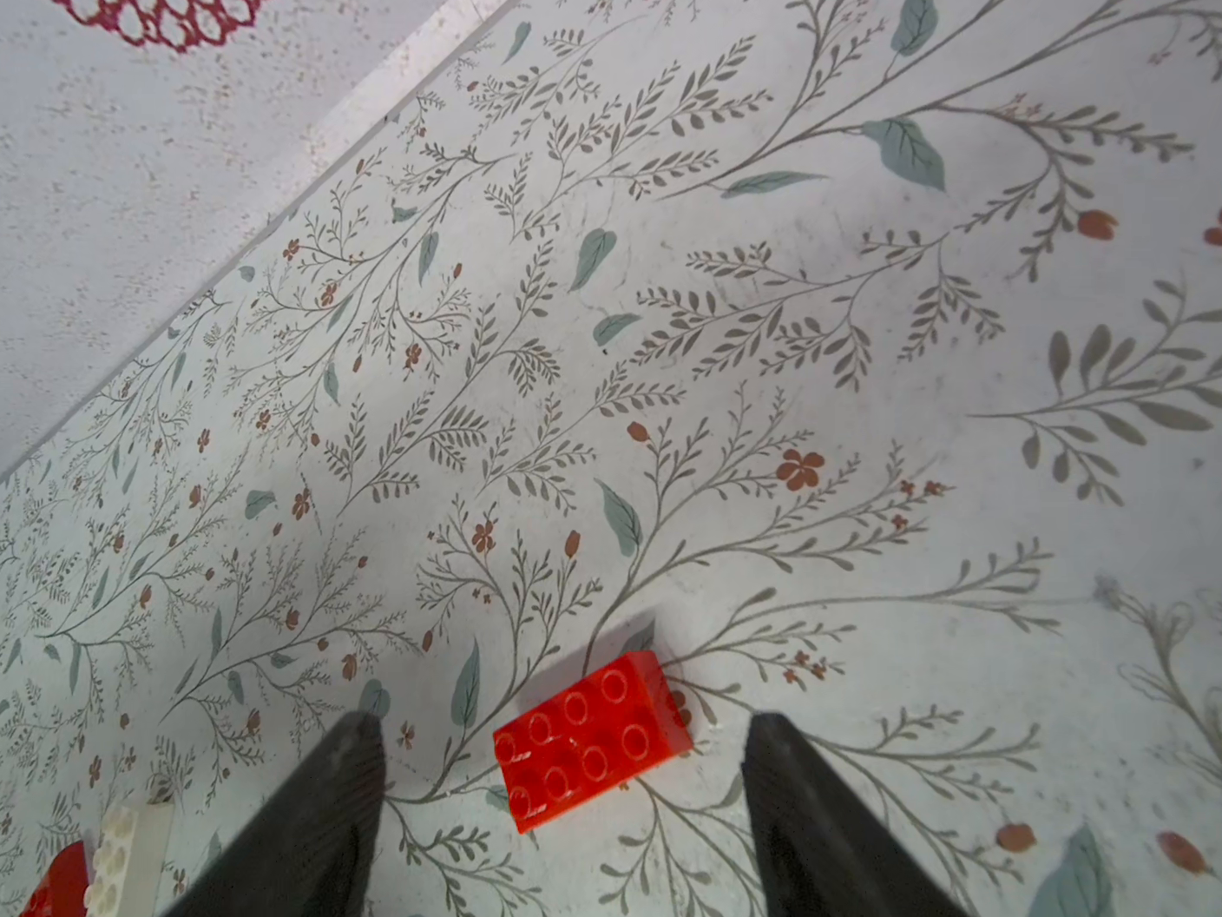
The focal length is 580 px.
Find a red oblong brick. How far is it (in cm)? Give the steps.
Pixel: (592, 752)
Edge pixels: (503, 781), (673, 695)
Size in pixels = √((673 − 503)² + (781 − 695)²) = 191 px
Actual size ≈ 6.6 cm
Distance = focal length × actual size / size in pixels = 580 × 6.6 / 191 = 20.0 cm
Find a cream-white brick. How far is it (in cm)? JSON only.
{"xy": [122, 871], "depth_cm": 31.5}
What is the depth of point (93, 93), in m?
0.405
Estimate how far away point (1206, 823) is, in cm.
13.1
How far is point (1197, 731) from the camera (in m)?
0.136
